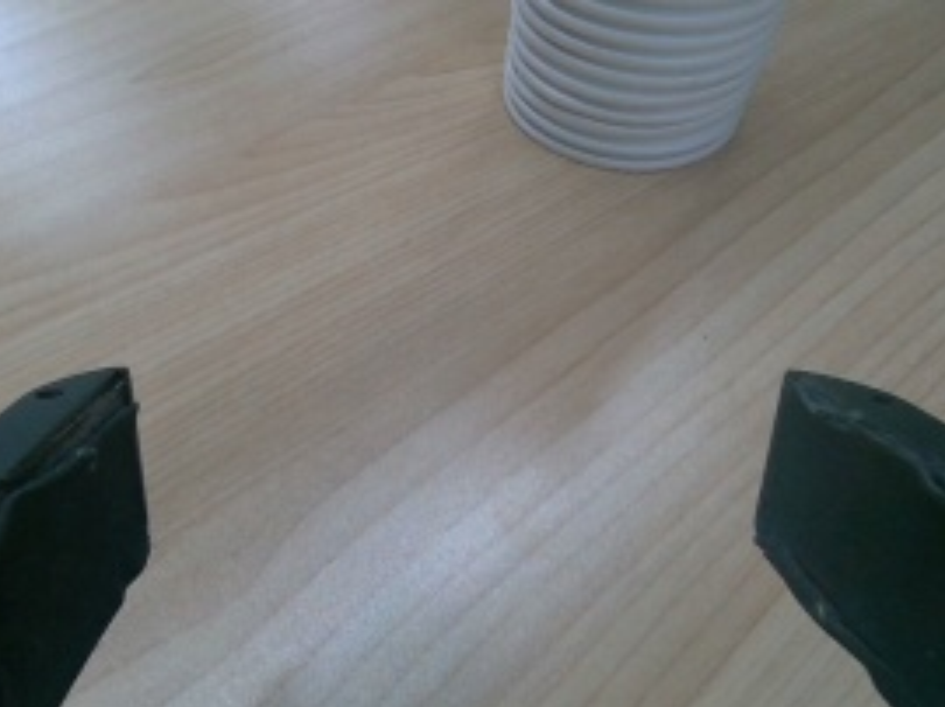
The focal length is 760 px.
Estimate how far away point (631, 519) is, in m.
0.156
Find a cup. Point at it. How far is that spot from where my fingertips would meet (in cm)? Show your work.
Where the fingertips would meet: pixel (474, 433), depth ≈ 11.2 cm
Cup: pixel (631, 71), depth ≈ 19.3 cm
Ahead = object depth − fingertip depth = 19.3 − 11.2 = 8.1 cm
Right of the fingertips ≈ 4.8 cm
Down from the fingertips ≈ -9.1 cm
Total distance = √(ahead² + right² + down²) = √(8.1² + 4.8² + (-9.1)²) = 13.1 cm
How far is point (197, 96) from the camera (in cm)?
23.8
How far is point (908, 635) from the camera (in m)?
0.074
